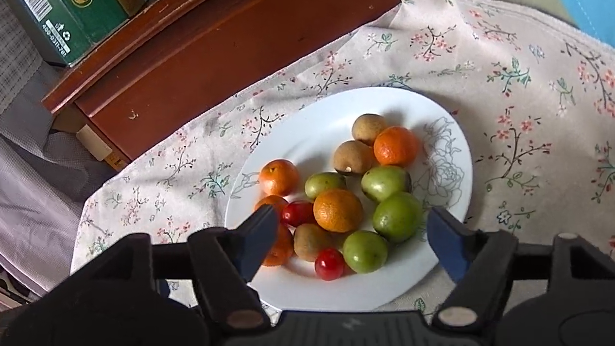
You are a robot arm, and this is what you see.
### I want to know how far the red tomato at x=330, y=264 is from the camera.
It's roughly 0.216 meters from the lens.

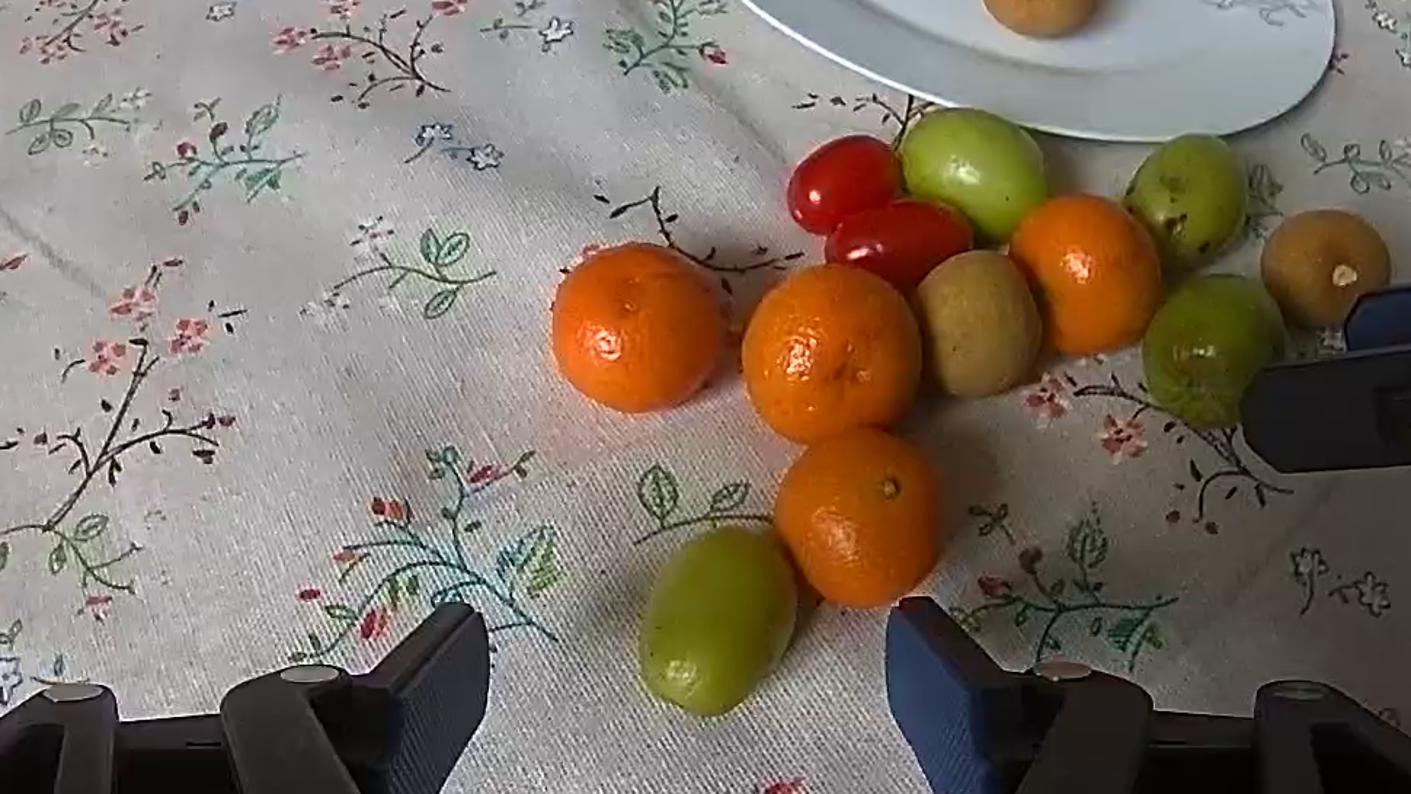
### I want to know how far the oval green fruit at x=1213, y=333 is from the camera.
It's roughly 0.190 meters from the lens.

